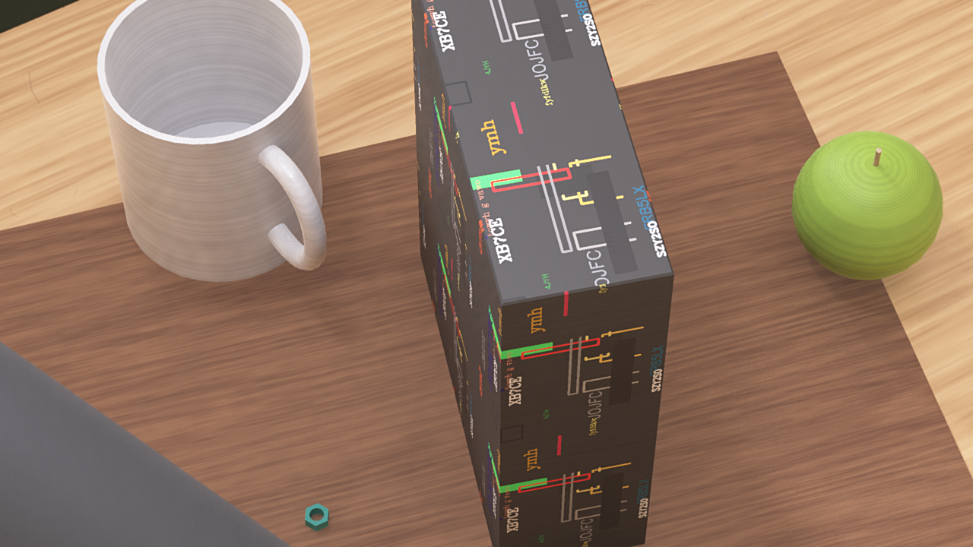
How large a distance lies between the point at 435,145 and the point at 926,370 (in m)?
0.260

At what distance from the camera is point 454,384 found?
112.2 centimetres

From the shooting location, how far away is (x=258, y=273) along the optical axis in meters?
1.163

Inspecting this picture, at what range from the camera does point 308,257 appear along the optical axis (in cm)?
111.3

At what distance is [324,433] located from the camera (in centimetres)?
111.7

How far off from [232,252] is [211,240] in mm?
13

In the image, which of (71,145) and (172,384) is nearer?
(172,384)

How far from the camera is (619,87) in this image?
4.018ft

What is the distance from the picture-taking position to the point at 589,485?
3.388 ft

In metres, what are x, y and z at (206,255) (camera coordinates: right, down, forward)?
(-0.125, -0.008, 1.145)

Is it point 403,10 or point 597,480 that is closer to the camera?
point 597,480

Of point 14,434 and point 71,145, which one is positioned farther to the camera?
point 71,145

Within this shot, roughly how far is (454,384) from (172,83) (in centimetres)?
19.5

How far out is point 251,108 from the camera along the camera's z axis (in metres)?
1.196

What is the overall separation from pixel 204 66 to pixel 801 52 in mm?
289

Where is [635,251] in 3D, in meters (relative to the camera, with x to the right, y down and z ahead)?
(0.054, -0.008, 0.923)

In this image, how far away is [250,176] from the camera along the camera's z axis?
110.3 cm
